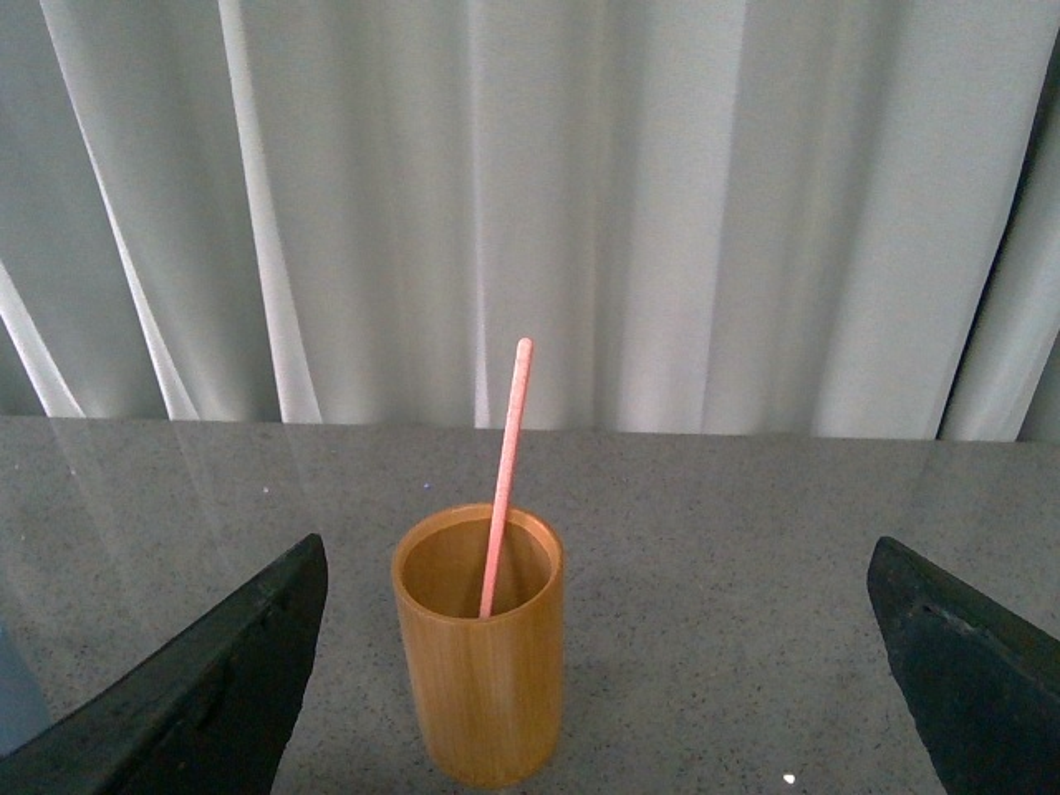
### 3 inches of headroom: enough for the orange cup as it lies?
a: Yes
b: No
b

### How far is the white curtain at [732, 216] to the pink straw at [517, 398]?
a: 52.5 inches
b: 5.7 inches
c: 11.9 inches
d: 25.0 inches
c

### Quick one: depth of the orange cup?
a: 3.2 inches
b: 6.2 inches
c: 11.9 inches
c

